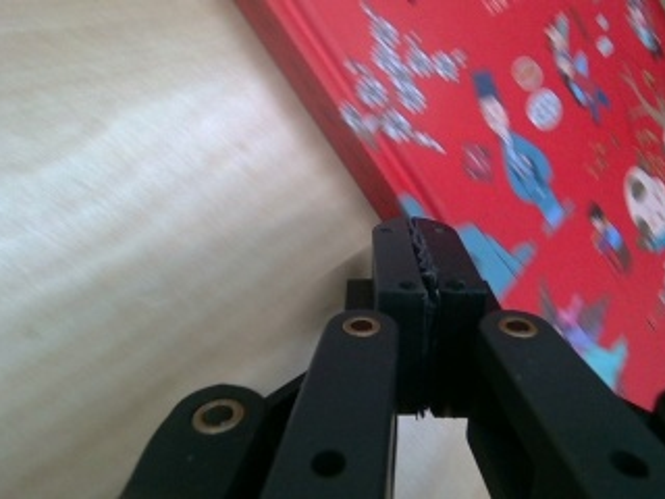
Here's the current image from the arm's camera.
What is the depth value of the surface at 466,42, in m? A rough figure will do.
Roughly 0.11 m.
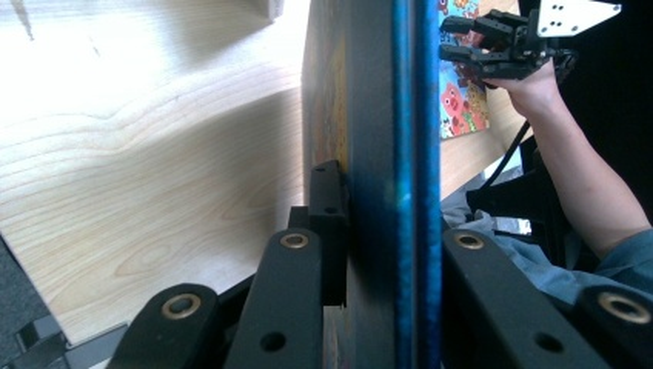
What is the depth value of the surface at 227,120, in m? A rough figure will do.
Roughly 0.32 m.
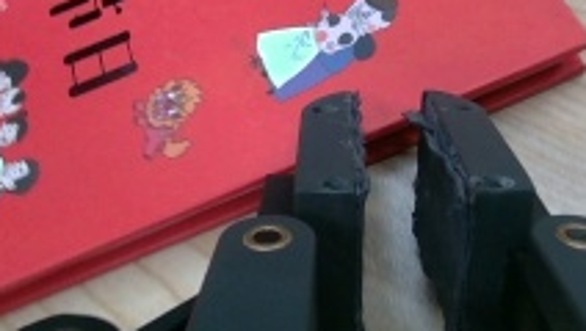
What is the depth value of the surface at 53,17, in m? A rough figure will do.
Roughly 0.12 m.
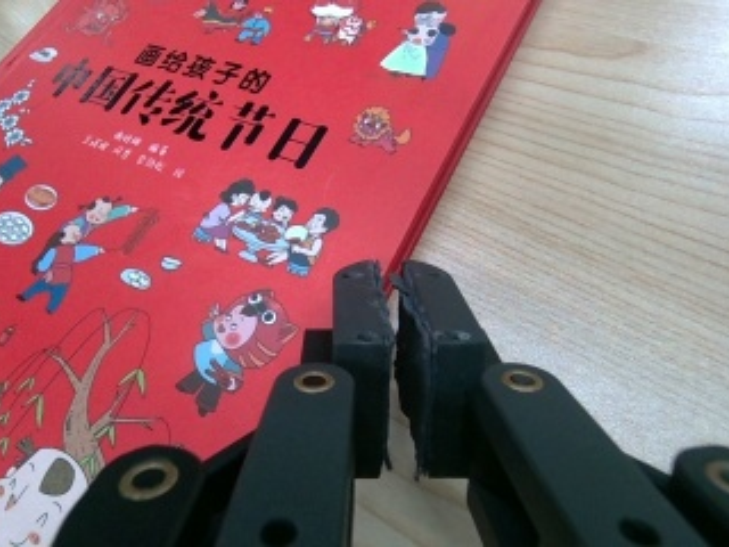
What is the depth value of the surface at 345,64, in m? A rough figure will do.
Roughly 0.14 m.
